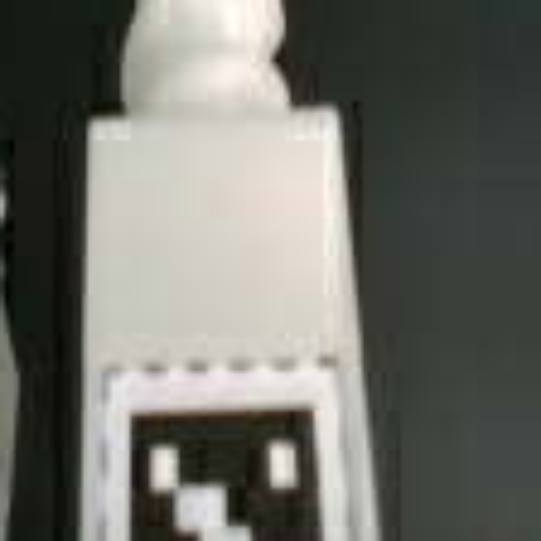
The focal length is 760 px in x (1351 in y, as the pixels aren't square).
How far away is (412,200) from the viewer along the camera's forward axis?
0.215 metres

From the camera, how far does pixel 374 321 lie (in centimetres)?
20.5

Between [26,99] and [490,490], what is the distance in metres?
0.134

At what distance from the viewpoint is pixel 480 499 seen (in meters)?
0.197

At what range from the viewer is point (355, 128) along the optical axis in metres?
0.218

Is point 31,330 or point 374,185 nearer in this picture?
point 31,330

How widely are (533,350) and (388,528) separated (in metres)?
0.050

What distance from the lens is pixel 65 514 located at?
17.9cm

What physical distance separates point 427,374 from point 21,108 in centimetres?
11.5

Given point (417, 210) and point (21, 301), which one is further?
point (417, 210)

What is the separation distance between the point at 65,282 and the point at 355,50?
91 millimetres

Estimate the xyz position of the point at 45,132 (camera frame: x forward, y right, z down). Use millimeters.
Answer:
(203, -61, -21)

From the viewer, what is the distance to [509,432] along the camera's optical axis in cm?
20.3

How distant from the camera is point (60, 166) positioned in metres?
0.201

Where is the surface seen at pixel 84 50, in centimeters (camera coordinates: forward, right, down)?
(21.0, -5.2, -3.5)

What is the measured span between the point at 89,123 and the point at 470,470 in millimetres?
112

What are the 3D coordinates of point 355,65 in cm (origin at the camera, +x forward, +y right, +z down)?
(22.3, 2.4, -3.3)

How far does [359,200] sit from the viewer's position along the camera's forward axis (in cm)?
21.2

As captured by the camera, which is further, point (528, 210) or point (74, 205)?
point (528, 210)

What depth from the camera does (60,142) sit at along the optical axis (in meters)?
0.202
